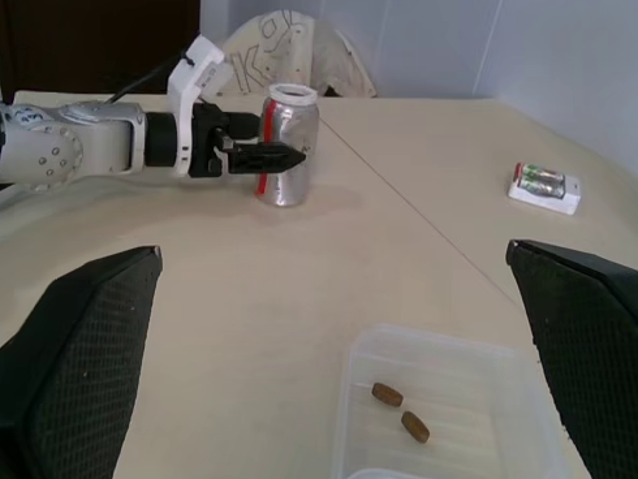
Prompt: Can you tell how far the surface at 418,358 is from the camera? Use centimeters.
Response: Approx. 34.8 centimeters

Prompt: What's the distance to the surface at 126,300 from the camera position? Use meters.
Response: Approx. 0.083 meters

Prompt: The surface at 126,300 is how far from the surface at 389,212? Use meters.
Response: Approx. 0.445 meters

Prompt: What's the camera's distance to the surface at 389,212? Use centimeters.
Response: Approx. 51.5 centimeters

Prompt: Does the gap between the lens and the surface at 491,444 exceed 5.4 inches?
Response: Yes

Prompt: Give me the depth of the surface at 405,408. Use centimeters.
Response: Approx. 31.4 centimeters

